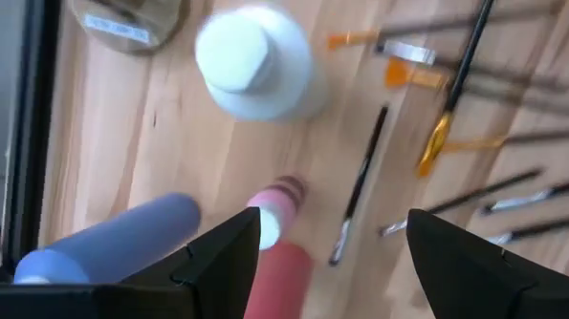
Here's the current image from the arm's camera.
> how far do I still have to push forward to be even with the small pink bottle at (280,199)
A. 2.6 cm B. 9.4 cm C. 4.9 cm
B
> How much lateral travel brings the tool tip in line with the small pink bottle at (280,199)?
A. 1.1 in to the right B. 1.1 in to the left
B
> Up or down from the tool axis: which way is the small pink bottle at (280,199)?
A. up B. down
B
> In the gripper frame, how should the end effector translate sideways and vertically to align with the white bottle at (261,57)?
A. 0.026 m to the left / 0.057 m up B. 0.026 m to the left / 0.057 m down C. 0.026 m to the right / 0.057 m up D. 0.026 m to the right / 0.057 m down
A
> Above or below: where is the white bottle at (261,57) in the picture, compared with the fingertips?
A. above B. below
A
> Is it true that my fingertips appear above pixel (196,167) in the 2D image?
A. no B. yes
A
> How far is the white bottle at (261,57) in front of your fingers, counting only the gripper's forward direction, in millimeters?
19 mm.
